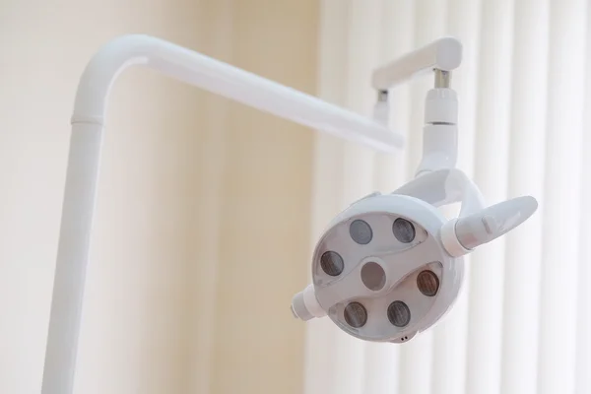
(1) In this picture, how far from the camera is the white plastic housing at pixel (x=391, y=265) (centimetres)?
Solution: Looks like 154.5 centimetres.
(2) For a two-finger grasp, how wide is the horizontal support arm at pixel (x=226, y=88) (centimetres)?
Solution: About 4.6 centimetres, judging by the image.
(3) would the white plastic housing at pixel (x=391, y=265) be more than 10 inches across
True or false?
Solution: False.
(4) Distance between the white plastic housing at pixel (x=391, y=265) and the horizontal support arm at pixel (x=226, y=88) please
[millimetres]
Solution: I'd say 392 millimetres.
